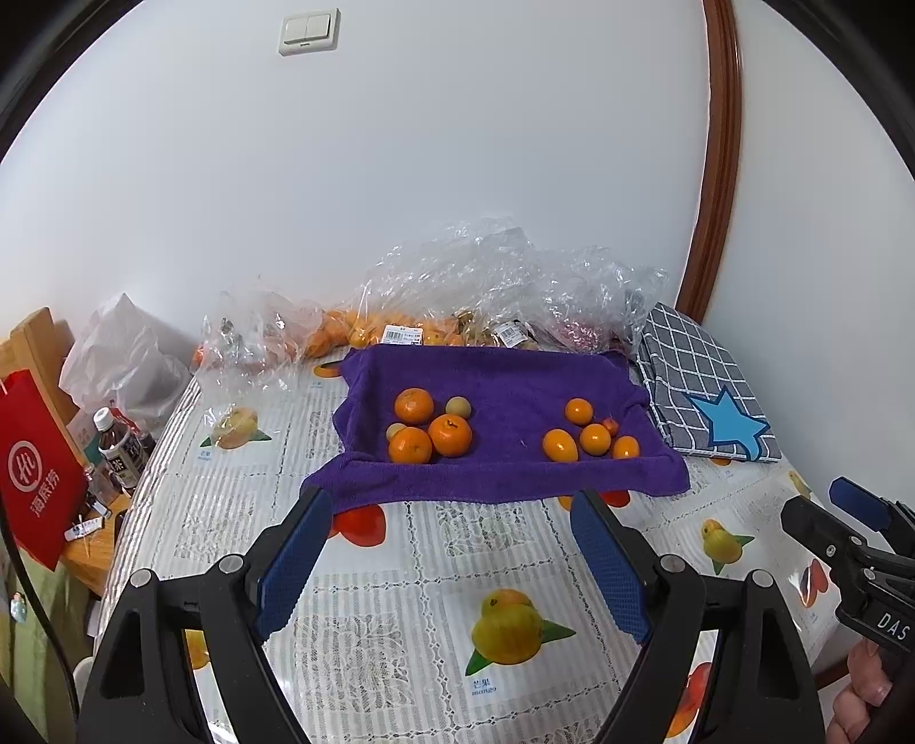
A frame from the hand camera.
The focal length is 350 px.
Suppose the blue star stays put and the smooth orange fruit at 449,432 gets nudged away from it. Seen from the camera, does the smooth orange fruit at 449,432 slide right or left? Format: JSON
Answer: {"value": "left"}
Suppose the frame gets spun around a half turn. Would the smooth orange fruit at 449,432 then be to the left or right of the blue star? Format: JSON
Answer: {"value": "right"}
